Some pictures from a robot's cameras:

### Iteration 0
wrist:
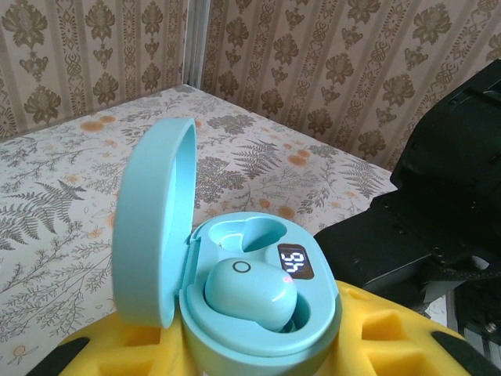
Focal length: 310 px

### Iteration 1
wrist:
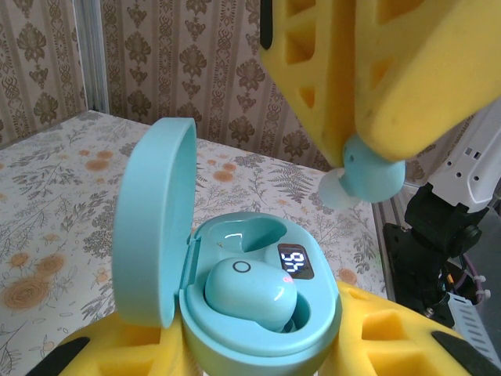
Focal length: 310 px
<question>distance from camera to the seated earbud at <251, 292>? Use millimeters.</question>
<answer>It's 64 mm away.</answer>
